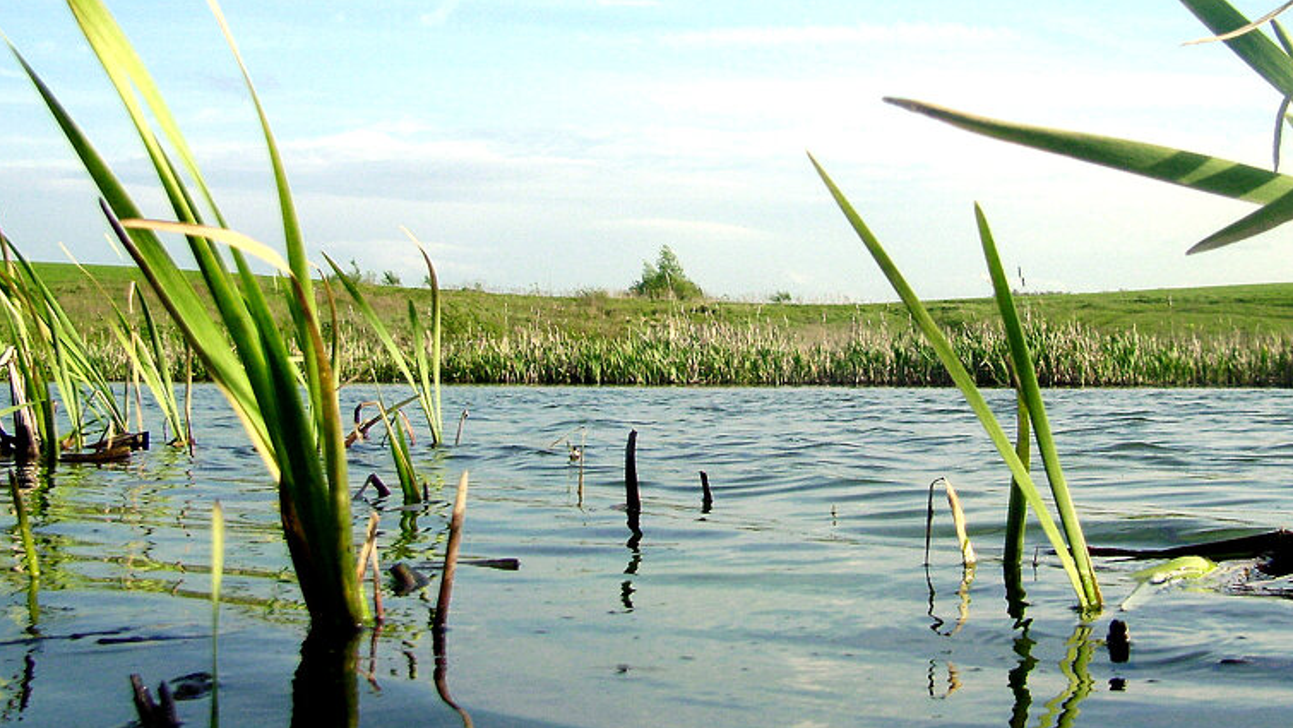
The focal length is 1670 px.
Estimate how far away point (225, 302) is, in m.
0.998
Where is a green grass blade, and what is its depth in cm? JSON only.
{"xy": [1179, 170], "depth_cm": 66.8}
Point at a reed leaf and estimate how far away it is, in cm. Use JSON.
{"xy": [971, 398], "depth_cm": 102.5}
